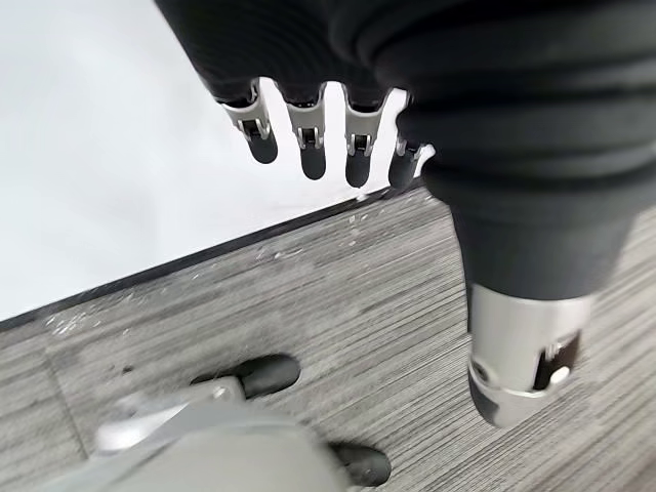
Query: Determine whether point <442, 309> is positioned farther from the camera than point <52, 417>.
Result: Yes.
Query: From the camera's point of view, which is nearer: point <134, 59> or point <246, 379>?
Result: point <134, 59>
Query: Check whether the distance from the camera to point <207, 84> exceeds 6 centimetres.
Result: Yes.
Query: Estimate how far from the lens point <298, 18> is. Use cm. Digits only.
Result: 6.3
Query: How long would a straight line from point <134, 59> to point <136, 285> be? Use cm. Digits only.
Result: 46.2
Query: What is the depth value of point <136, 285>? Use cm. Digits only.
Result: 54.2
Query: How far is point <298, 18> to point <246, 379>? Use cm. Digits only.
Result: 56.8
